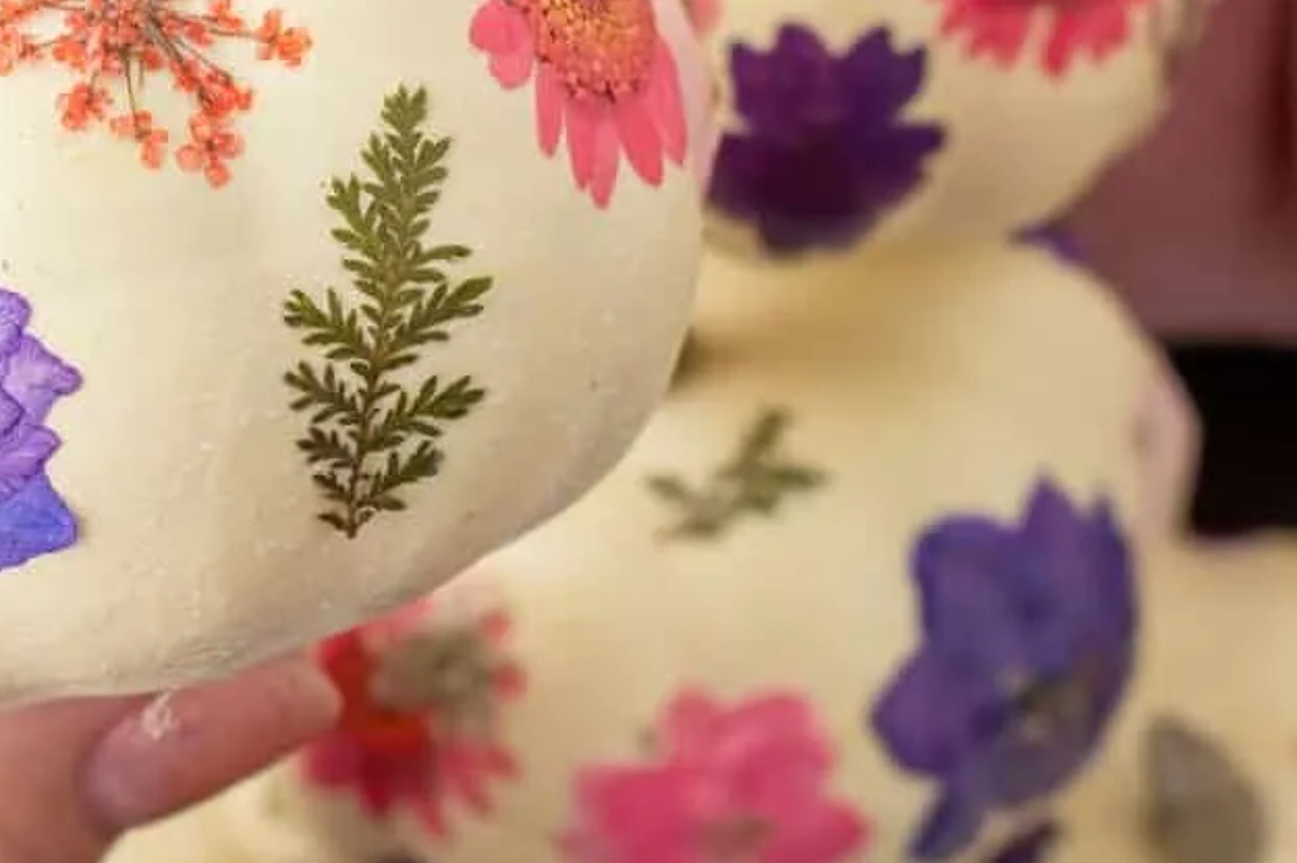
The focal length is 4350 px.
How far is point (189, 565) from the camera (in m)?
0.283
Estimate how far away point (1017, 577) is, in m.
0.379
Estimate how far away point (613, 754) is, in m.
0.378
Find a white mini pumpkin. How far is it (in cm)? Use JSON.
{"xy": [54, 218], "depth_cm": 27.6}
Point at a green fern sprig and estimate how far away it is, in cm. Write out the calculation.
Position in the image: (382, 328)
Edges: (351, 540), (411, 88)
Size in the image = sqrt((411 - 351)^2 + (540 - 88)^2) = 456 px
Physical size: about 2.9 cm
Depth = focal length * physical size / size in the image = 4350 * 2.9 / 456 = 27.7 cm
